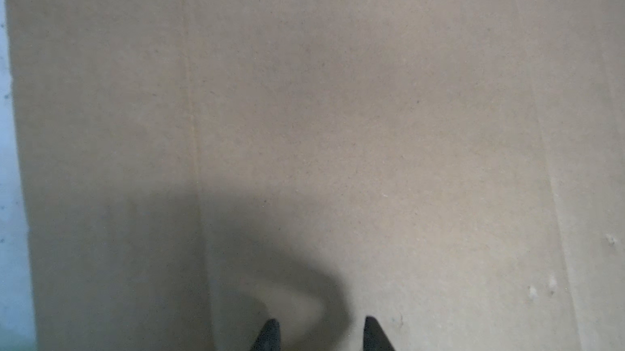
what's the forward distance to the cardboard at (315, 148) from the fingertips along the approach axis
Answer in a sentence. Only counting the approach direction, the cardboard at (315, 148) is forward of the fingertip plane by 43 millimetres.
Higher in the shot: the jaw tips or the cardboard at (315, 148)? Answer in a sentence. The cardboard at (315, 148) is higher in the shot.
